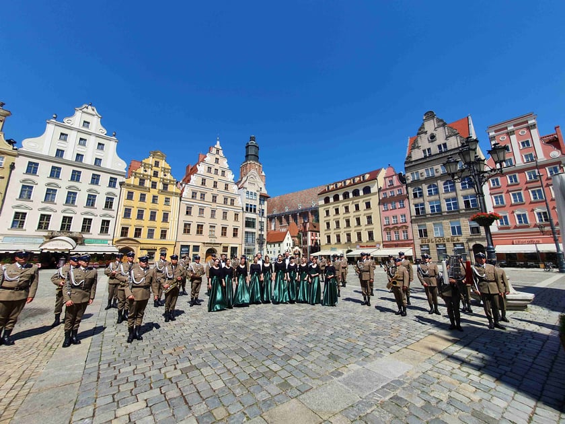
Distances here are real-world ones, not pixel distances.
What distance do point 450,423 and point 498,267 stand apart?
588 cm

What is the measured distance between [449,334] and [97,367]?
25.3ft

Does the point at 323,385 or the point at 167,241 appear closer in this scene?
the point at 323,385

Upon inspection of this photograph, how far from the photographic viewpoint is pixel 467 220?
106 feet

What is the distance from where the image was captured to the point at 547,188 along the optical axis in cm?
2773

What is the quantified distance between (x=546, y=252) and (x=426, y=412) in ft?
124

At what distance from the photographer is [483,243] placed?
30.8 meters

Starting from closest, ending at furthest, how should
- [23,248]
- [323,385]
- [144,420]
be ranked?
[144,420] → [323,385] → [23,248]

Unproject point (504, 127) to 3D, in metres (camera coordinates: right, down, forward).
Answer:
(31.04, -11.79, 32.53)

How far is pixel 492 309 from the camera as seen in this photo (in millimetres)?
6602

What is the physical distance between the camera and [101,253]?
27.8 metres

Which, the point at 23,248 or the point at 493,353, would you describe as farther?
the point at 23,248

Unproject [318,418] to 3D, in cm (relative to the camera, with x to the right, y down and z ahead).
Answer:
(44, 254, 287)

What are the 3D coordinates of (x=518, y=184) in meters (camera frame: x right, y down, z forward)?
(30.49, -3.60, 30.05)

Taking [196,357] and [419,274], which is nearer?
[196,357]

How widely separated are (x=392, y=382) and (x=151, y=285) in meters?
5.78

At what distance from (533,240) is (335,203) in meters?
27.2

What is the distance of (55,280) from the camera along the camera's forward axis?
19.7ft

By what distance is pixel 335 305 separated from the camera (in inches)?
380

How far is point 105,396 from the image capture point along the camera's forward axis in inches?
133

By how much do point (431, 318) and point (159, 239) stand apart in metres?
34.3

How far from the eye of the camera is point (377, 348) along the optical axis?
16.4 ft

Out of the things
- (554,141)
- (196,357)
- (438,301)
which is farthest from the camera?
(554,141)
